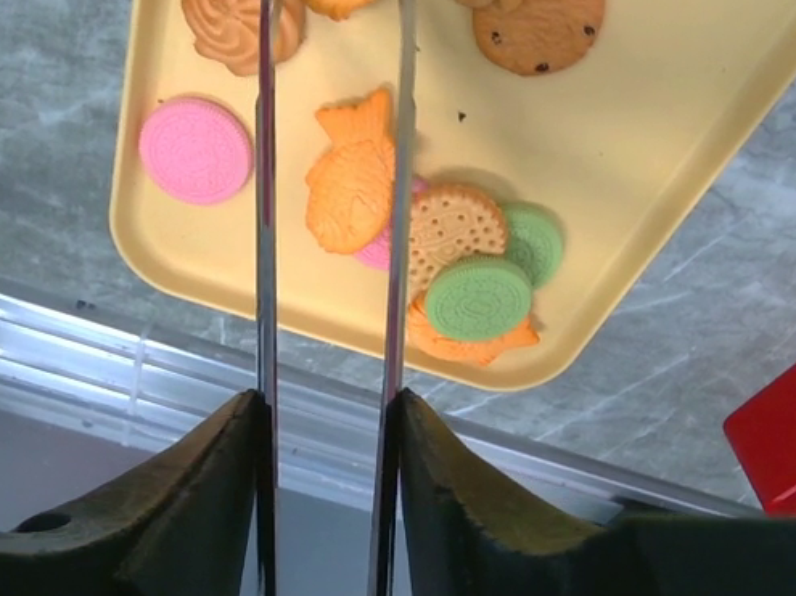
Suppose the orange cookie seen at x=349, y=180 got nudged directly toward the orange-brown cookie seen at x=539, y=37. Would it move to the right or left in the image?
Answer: right
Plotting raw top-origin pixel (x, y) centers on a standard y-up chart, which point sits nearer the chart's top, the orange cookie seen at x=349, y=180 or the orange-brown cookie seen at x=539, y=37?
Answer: the orange cookie
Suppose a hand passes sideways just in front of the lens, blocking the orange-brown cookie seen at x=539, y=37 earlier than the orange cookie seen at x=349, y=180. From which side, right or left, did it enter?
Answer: right
